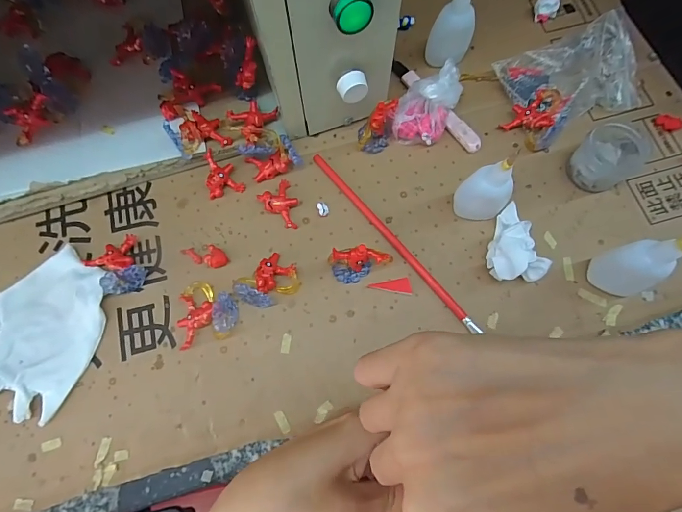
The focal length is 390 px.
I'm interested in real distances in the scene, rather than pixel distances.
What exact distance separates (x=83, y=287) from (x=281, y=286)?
0.180m

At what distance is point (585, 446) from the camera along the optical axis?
119 mm

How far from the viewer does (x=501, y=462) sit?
0.125 metres

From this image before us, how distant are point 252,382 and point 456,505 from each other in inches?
9.57

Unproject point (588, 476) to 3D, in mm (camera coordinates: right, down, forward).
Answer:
(75, 67, 118)

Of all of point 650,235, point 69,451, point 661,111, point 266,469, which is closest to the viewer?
point 266,469

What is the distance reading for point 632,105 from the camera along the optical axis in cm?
41.6

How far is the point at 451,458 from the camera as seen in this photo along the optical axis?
0.424 feet

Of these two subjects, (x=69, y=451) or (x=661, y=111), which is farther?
(x=661, y=111)

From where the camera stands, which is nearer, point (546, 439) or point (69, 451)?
point (546, 439)

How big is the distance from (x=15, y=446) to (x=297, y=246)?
291 mm

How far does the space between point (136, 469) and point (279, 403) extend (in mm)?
128

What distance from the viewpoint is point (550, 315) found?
0.353m

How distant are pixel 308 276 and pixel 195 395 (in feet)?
0.463

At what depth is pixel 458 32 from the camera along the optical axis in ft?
1.301

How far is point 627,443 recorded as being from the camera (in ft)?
0.384

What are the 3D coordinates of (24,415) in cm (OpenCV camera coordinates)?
(-26.8, 13.5, 33.0)

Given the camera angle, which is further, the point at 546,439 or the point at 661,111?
the point at 661,111

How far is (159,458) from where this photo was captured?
0.325 metres

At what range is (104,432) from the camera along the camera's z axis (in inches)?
13.01

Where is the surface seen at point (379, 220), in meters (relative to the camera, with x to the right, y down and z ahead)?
(0.037, -0.035, 0.379)

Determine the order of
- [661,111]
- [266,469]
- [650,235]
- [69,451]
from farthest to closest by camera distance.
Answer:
[661,111] > [650,235] > [69,451] > [266,469]

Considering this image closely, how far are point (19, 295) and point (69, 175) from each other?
120 mm
